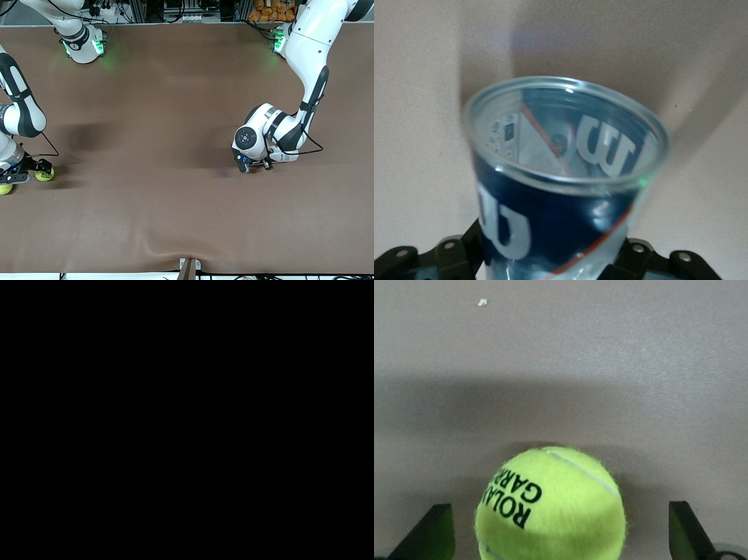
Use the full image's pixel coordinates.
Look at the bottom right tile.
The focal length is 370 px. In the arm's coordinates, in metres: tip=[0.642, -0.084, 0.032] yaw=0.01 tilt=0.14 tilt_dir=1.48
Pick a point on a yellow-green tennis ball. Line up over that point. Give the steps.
Yellow-green tennis ball: at (551, 525)
Going straight down, the gripper lands at: (561, 512)
Offset right in the picture ≈ -0.003 m
Offset up in the picture ≈ 0.003 m
Picture right, in the arm's axes = (cos(yaw), sin(yaw)) = (cos(0.01), sin(0.01)) = (1.000, 0.010)
Picture up, in the arm's axes = (-sin(yaw), cos(yaw)) = (-0.010, 1.000)
Move = offset right × picture right + offset up × picture up = -0.003 × (1.000, 0.010) + 0.003 × (-0.010, 1.000) = (-0.003, 0.003) m
New position = tip + move = (0.642, -0.084) + (-0.003, 0.003) = (0.639, -0.081) m
Distance to move = √((-0.003)² + 0.003²) = 0.004 m
Lined up before the move (within 0.02 m)? 0.004 < 0.02, so yes
